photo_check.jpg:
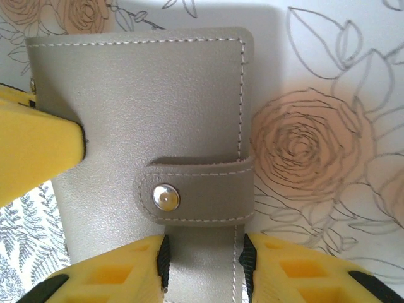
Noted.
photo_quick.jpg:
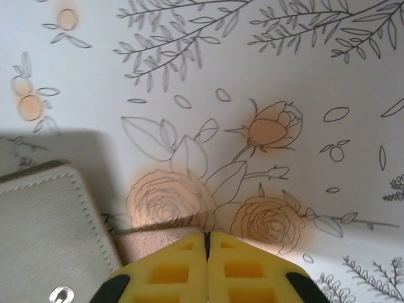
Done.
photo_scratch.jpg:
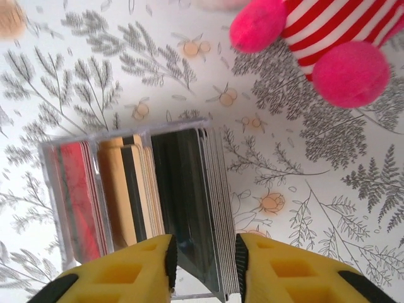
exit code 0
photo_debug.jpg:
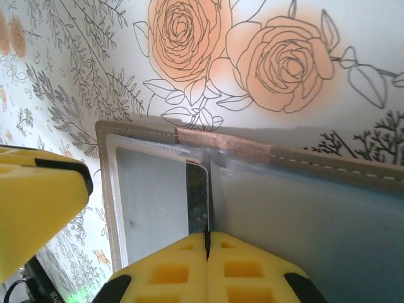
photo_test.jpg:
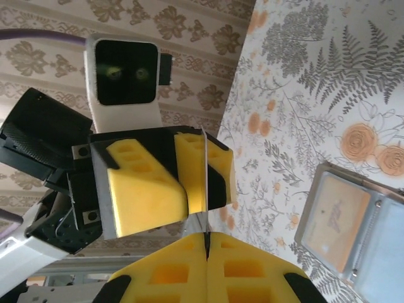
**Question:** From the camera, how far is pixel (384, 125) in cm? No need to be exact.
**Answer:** 23

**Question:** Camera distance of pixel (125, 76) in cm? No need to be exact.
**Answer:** 16

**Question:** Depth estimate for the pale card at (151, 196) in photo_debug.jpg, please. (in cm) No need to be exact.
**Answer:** 12

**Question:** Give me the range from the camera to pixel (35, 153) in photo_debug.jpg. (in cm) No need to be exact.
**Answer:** 12

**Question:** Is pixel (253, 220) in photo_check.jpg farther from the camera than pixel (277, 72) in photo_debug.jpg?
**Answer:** Yep

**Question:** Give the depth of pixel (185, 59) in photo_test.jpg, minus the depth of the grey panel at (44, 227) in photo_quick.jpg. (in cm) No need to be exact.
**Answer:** 49

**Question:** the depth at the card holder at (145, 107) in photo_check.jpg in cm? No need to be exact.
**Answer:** 8

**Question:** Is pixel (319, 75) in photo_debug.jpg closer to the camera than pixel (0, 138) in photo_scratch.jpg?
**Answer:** Yep

